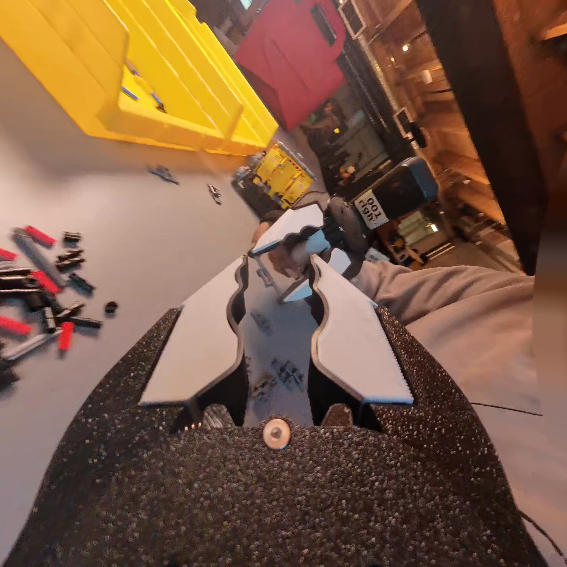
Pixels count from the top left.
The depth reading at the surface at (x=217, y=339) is 3.2 inches.
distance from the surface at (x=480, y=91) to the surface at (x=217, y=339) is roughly 180.7 inches
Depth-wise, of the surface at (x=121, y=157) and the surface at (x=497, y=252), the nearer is the surface at (x=121, y=157).
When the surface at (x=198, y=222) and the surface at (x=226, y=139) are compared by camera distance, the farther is the surface at (x=226, y=139).
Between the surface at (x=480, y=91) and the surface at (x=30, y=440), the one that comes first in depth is the surface at (x=30, y=440).
